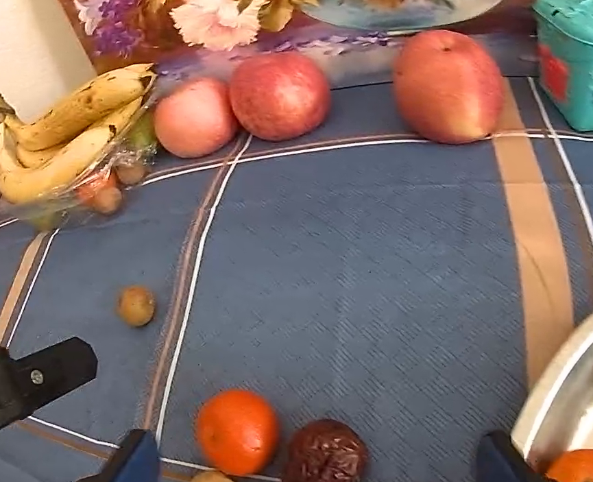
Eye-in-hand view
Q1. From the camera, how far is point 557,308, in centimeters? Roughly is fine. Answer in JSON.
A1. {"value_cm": 17}

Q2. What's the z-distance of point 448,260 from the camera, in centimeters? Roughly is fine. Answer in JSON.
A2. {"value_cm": 21}

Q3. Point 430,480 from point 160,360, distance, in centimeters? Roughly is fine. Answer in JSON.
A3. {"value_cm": 17}

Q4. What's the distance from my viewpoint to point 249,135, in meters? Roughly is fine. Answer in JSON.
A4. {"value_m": 0.35}

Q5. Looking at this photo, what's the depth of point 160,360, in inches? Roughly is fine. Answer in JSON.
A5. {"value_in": 9}

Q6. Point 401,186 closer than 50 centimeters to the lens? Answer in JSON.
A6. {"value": true}

